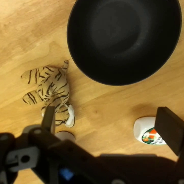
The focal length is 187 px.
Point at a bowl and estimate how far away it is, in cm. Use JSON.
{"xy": [122, 43], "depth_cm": 35.4}
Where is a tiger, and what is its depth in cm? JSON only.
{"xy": [53, 85], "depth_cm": 31.7}
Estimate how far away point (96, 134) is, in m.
0.451
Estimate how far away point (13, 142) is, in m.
0.106
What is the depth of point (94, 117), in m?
0.431
